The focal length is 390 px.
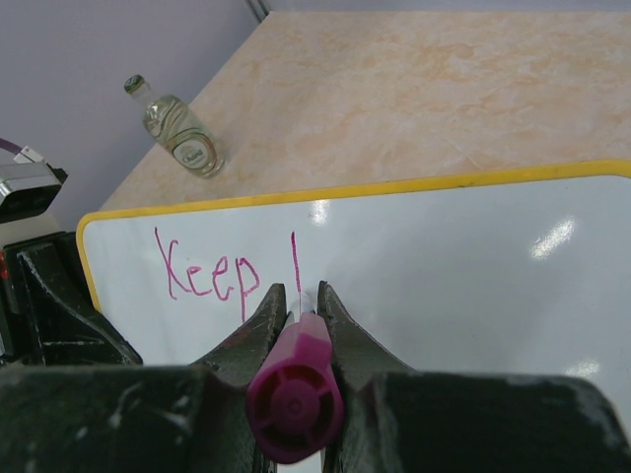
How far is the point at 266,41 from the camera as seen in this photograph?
738 millimetres

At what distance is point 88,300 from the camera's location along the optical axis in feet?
1.004

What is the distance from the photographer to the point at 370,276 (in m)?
0.194

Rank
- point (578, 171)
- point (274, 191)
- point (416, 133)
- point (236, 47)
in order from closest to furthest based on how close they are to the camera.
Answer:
point (578, 171) → point (416, 133) → point (274, 191) → point (236, 47)

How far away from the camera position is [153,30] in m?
0.694

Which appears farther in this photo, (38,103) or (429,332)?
(38,103)

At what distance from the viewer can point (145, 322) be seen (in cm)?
28.0

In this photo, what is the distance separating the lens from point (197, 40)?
759mm

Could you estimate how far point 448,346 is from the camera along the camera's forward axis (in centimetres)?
18.4

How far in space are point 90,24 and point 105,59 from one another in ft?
0.178

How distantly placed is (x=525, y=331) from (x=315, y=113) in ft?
1.534

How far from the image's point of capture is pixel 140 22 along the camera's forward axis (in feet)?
2.212

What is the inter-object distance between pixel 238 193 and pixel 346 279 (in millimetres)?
383

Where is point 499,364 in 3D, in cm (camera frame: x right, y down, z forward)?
(8.4, 5.7, 17.4)

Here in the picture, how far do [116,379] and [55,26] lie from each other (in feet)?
2.492

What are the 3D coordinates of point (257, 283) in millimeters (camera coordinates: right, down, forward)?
(-34, 25, 226)

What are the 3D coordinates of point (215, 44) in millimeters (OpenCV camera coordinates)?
(-206, -401, 788)

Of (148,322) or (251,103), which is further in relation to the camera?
(251,103)

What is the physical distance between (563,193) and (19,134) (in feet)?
2.436

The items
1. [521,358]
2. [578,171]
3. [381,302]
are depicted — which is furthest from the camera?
[381,302]

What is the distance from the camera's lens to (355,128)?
0.517 metres

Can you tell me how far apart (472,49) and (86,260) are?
1.670 feet

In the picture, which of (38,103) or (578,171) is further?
(38,103)
